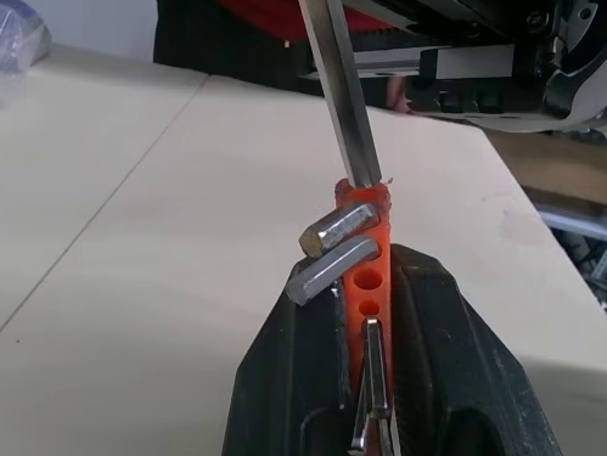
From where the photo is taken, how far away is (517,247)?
416mm

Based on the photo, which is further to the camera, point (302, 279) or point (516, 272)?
point (516, 272)

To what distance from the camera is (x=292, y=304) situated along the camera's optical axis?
72 millimetres

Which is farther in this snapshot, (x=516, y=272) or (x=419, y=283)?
(x=516, y=272)

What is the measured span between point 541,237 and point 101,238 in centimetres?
37.7

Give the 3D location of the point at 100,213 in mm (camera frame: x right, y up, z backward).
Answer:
(-143, 10, -340)

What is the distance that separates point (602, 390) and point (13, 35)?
0.595 m

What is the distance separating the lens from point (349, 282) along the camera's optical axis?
78 mm

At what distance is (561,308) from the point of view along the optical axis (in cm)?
34.9

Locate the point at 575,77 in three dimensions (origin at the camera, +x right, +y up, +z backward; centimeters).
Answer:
(6.9, 3.9, -11.9)

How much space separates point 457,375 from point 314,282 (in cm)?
2.4

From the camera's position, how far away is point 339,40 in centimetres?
7.5

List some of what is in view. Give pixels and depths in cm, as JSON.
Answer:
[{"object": "loose hex key", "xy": [333, 77], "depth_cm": 7.8}]

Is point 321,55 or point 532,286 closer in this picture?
point 321,55

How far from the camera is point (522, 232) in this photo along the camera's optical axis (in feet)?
1.446

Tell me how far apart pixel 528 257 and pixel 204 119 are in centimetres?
35.1

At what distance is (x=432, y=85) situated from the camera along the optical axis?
0.124m

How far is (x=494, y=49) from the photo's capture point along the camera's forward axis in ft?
0.381
